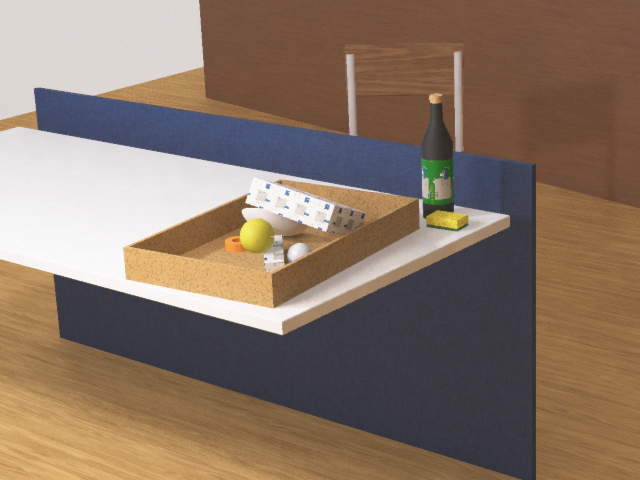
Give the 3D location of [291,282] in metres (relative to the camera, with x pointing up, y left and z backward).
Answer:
(-0.089, 0.060, -3.115)

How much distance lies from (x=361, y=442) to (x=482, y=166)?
0.919m

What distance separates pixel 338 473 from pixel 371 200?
83.5 centimetres

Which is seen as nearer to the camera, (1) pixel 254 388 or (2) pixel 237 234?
(2) pixel 237 234

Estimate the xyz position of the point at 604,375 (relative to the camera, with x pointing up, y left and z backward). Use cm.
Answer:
(-41.2, -86.6, -453.9)

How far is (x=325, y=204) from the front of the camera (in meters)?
3.249

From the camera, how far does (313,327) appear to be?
13.980ft

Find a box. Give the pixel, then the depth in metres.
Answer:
[304,207], 3.274 metres

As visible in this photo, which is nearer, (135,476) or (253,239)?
(253,239)

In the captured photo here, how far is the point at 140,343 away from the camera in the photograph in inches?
188.15

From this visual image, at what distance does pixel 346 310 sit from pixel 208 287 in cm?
105.4

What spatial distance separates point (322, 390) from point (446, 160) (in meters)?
1.020

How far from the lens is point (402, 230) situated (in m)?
3.475

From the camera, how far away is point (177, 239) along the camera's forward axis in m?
3.407

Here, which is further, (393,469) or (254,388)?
(254,388)

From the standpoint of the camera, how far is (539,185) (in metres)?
6.528

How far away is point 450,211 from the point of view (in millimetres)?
3600

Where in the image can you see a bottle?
[437, 162]

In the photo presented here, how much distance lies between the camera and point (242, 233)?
3269mm
